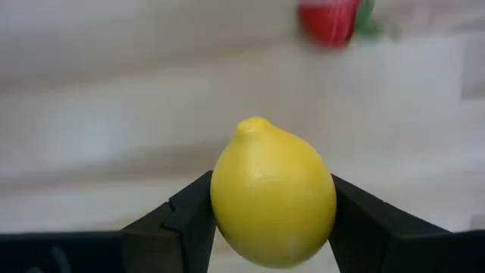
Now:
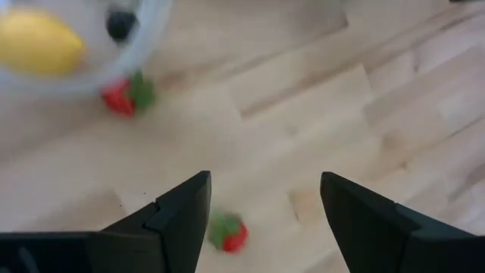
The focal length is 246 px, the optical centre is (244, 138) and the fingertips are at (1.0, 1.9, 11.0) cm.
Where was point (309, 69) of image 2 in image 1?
out of view
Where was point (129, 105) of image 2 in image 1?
[344, 32]
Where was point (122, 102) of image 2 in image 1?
[340, 24]
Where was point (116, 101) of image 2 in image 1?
[334, 20]
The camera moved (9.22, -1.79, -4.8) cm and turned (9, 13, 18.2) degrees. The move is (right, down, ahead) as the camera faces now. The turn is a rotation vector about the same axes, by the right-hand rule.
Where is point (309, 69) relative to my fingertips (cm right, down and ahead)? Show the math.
In image 1: out of view, so can't triangulate
Depth ≈ 28.3 cm
Right of the camera = (x - centre x) * depth / focal length = (309 - 244) * 28.3 / 246 = 7.5 cm
Down from the camera = (y - centre y) * depth / focal length = (69 - 138) * 28.3 / 246 = -7.9 cm
Offset = (right, down, depth) - fingertips = (7.5, -7.9, 28.3) - (1.0, 1.9, 11.0) = (6.5, -9.8, 17.3) cm
If I closed now, would that point be between the fingertips? no
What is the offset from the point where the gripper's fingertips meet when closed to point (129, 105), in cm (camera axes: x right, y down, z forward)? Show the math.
In image 1: (344, 32)
Lens distortion: small
Without the rotation = (344, 32) rotated by (-9, -13, -18.2) degrees = (253, 64)
Disparity in x = 253 - 129 = 124 px
Pixels from centre = 253 - 244 = 9 px
Depth = (focal length * move right - pixels from centre * move ahead) / disparity = (246 * 9.22 - 9 * (-4.8)) / 124 = (2268.12 - (-43.2)) / 124 = 2311.32 / 124 = 18.6 cm
Right of the camera = (x - centre x) * depth / focal length = (129 - 244) * 18.6 / 246 = -8.7 cm
Down from the camera = (y - centre y) * depth / focal length = (105 - 138) * 18.6 / 246 = -2.5 cm
Offset = (right, down, depth) - fingertips = (-8.7, -2.5, 18.6) - (1.0, 1.9, 11.0) = (-9.7, -4.4, 7.6) cm
If I closed now, would that point be between the fingertips? no
